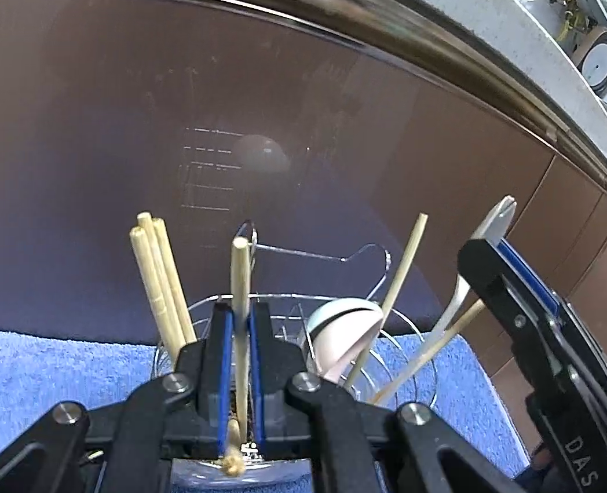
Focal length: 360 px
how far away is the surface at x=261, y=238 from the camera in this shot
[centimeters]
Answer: 23.6 cm
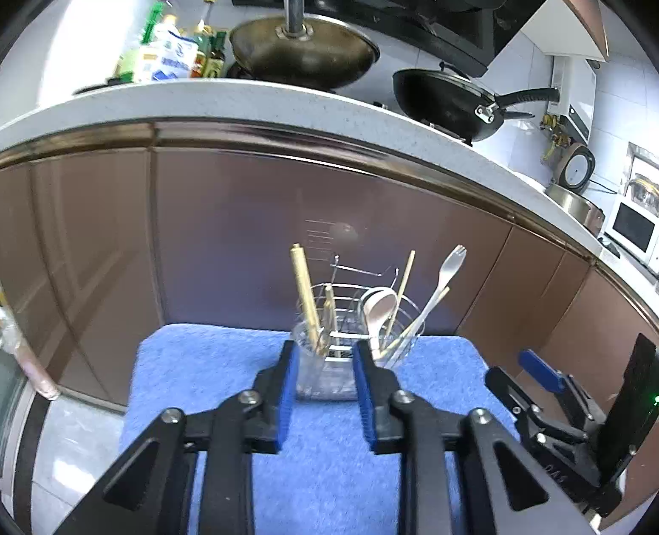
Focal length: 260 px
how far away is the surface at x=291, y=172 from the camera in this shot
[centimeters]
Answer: 28.2 cm
